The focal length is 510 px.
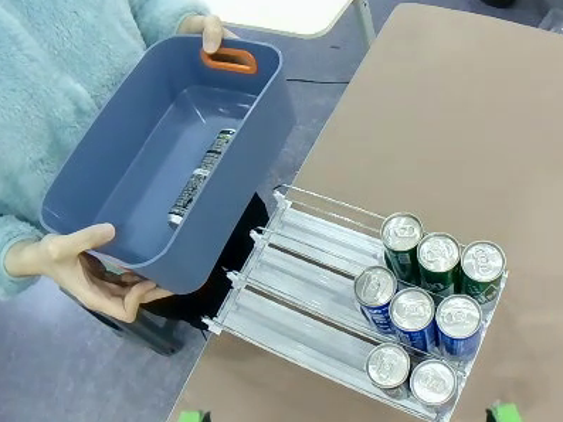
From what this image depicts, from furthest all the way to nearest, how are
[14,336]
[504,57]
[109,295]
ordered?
[14,336]
[504,57]
[109,295]

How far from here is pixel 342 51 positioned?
2284 millimetres

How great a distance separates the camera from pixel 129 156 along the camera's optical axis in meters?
0.640

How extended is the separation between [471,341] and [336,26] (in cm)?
211.3

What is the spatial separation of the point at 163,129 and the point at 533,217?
0.545 m

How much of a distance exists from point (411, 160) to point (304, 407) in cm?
41.9

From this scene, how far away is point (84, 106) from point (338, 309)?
445mm

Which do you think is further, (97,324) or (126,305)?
(97,324)

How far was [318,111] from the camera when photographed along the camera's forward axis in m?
2.152

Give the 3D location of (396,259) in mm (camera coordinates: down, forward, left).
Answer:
(59, 606, -139)

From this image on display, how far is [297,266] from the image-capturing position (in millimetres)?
769

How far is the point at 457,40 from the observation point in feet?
2.961

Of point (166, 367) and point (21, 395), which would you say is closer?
point (166, 367)

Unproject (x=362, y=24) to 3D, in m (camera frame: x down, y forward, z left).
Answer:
(-0.523, 1.349, -0.212)

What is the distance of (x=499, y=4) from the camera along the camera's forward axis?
2105 millimetres

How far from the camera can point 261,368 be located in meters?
0.716

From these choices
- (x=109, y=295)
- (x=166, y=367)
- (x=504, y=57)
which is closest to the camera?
(x=109, y=295)

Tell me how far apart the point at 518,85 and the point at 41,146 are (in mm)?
758

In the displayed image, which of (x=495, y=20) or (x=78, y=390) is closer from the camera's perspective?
(x=495, y=20)

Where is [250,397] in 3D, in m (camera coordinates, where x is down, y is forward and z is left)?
(0.266, 0.701, 0.050)

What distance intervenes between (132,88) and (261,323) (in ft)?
1.249

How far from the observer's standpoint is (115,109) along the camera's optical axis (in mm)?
595

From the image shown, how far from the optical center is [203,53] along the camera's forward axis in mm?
617
